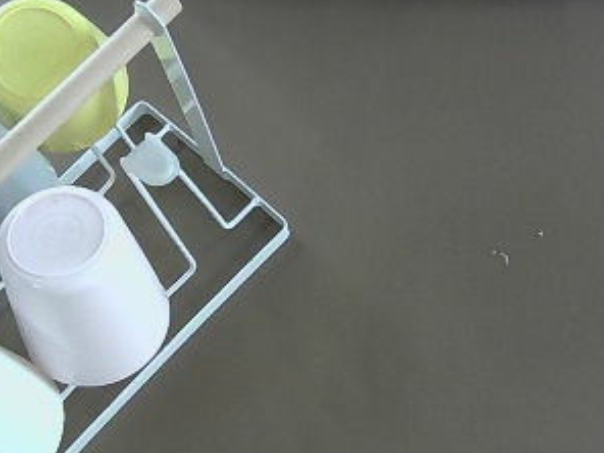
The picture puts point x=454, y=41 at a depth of 61.5 cm.
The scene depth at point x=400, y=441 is 52.5 cm.
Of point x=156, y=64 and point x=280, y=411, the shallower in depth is point x=280, y=411.
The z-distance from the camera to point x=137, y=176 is 42.4 cm.
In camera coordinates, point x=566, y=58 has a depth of 60.4 cm.
